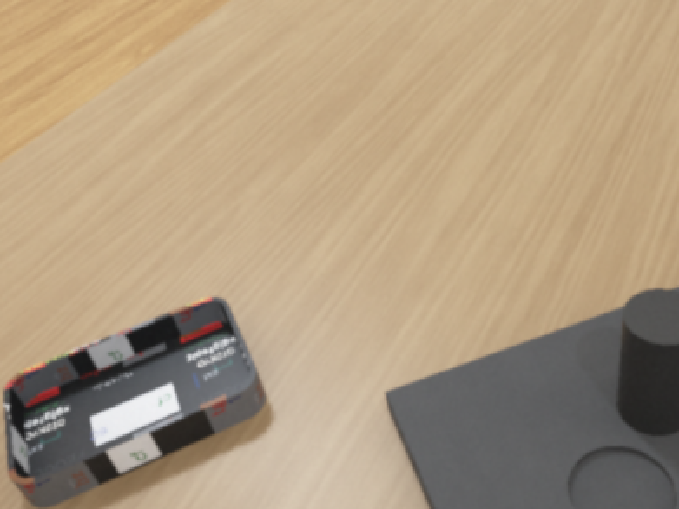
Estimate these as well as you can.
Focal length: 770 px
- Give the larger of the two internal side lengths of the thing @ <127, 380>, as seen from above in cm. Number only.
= 11
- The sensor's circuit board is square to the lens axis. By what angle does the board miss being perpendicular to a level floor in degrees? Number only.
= 39
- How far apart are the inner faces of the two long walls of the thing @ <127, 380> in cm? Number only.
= 7
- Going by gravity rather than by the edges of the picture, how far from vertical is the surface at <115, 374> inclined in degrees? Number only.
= 89
